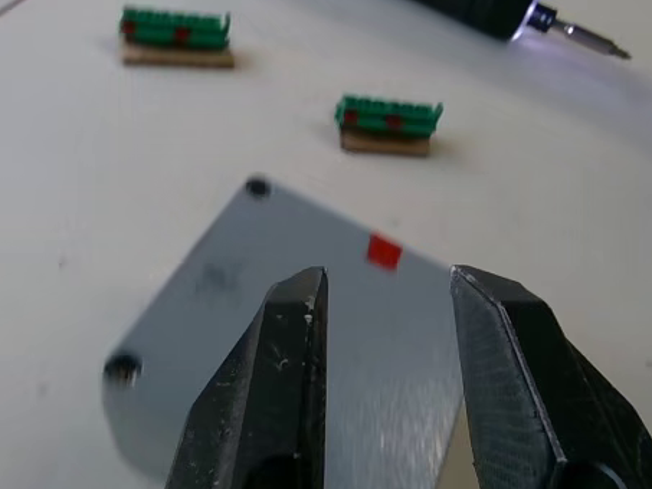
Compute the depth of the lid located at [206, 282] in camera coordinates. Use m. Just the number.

0.142

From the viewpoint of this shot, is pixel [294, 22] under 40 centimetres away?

yes

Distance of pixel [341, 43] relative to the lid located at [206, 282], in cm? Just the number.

20.2

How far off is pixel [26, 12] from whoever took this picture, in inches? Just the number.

10.1

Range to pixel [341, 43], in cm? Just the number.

30.2

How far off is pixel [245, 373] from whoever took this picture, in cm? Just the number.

6.9

